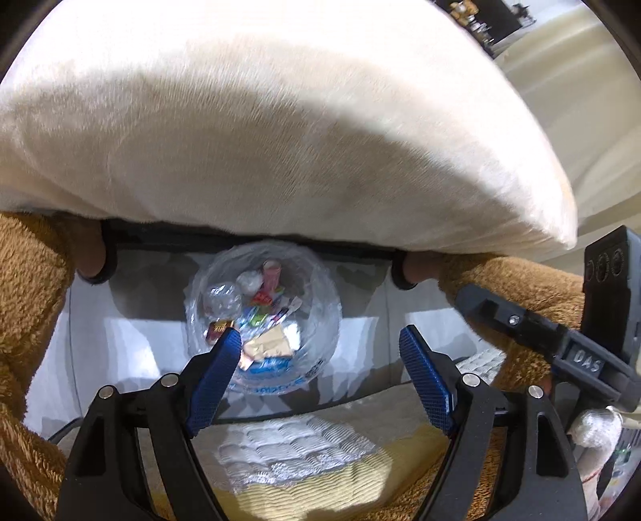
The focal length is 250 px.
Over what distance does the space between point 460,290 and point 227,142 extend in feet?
0.492

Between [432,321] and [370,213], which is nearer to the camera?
[370,213]

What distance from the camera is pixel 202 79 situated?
0.070 meters

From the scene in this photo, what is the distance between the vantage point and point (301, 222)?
0.663 ft

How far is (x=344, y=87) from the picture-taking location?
94 millimetres

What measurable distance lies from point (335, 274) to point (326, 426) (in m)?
0.349

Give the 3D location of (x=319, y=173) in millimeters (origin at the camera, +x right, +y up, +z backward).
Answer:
(-2, 55, -138)

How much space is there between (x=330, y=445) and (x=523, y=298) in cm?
34.9

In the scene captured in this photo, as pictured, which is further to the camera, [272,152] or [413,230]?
[413,230]

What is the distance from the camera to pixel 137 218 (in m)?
0.158

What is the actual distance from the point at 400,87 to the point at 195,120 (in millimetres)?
106

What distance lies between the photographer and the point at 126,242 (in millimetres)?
341

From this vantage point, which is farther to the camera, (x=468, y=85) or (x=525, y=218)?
(x=525, y=218)

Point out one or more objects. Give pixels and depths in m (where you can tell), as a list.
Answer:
- large cream cushion (261, 120): 0.096 m
- white quilted paper towel (293, 449): 0.273 m
- clear plastic bag (263, 317)

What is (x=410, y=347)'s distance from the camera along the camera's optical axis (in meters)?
0.100

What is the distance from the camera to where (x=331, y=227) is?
219 millimetres

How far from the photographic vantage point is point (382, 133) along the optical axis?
0.114 m

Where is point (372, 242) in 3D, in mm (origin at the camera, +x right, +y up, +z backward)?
(57, 28, -273)
